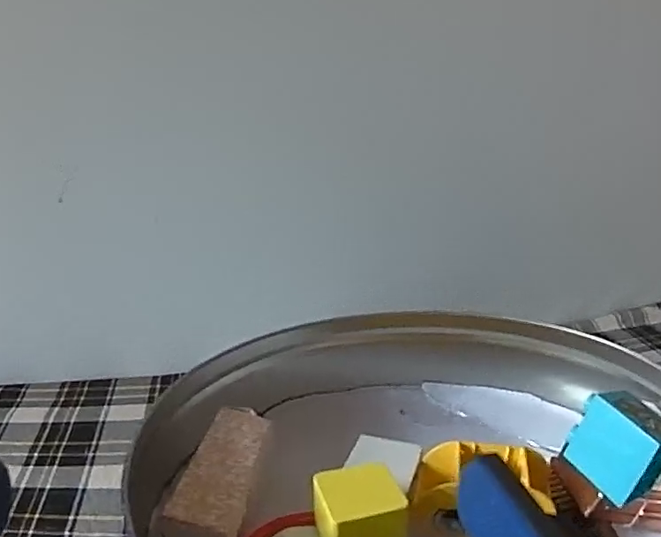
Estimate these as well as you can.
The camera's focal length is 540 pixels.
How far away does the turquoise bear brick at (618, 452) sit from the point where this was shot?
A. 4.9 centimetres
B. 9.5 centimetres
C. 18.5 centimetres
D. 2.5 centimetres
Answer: C.
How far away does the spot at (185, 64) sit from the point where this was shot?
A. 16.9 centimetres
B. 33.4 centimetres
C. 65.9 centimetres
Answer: B.
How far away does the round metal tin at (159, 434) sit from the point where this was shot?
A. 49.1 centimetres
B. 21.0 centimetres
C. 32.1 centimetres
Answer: B.
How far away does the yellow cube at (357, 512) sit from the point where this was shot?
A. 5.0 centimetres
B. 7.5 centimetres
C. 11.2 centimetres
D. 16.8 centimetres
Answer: D.
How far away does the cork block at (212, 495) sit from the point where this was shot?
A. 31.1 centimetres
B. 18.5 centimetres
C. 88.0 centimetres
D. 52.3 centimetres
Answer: B.
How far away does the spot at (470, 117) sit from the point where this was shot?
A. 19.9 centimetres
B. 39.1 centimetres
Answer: B.
